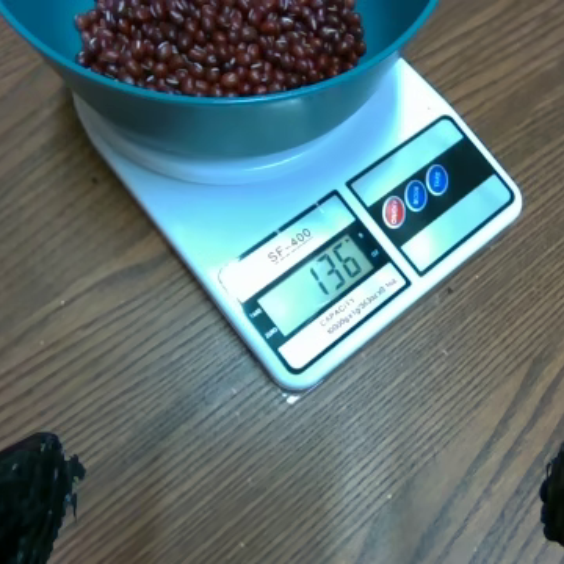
If the image were wrongly displayed as its mirror image, which way would one look from the display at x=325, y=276 to find the round blue MODE button at x=436, y=173, left or right? Answer: Left
Suppose the display got nudged directly toward the round blue MODE button at x=436, y=173. Would it move to the left or right in the image? Answer: Right
